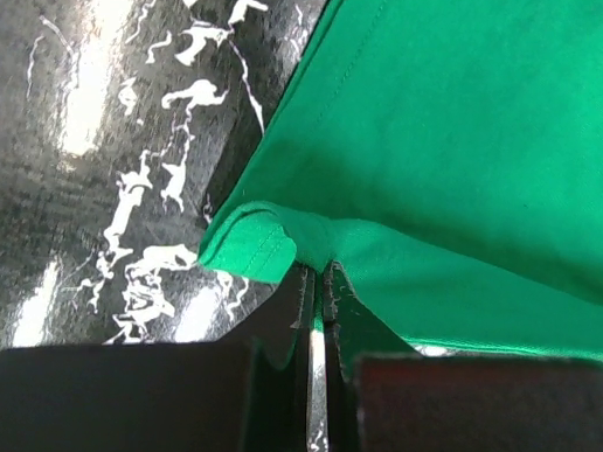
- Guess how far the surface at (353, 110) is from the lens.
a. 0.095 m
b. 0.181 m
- b
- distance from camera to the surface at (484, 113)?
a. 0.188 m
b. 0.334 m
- a
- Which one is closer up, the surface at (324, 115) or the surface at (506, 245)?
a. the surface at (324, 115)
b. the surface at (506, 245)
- a
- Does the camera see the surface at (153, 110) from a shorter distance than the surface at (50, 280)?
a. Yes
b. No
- a
